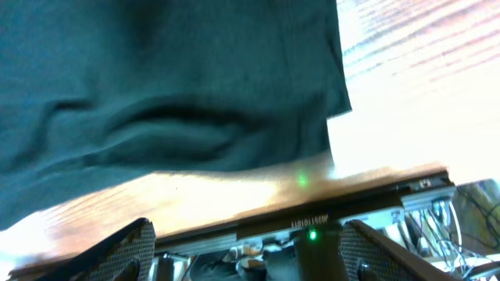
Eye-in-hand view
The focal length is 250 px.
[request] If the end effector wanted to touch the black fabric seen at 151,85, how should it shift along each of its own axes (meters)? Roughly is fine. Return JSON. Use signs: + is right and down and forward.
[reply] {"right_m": -0.05, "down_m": -0.04, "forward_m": 0.06}
